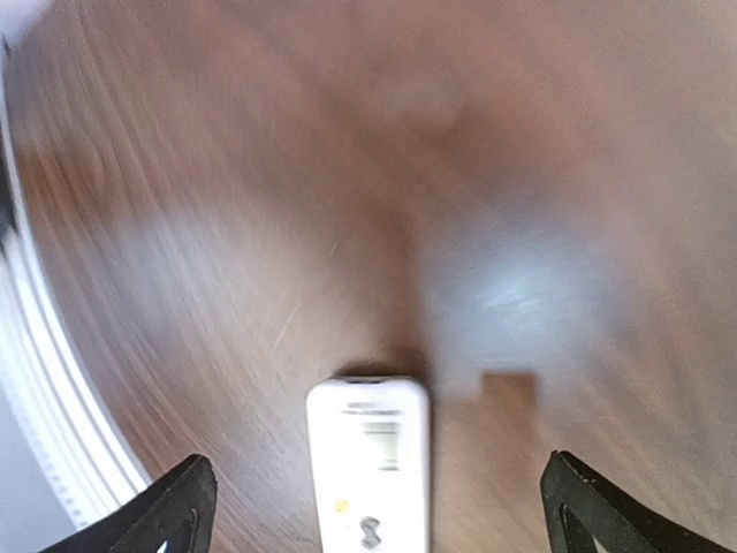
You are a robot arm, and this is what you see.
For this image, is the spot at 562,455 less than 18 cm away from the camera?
yes
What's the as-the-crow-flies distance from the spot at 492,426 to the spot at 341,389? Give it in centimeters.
about 7.4 cm
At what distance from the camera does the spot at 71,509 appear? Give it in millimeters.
about 226 mm
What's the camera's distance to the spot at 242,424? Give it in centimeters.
about 19.5 cm
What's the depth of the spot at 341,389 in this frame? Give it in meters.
about 0.164 m
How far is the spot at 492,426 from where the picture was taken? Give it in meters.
about 0.170 m
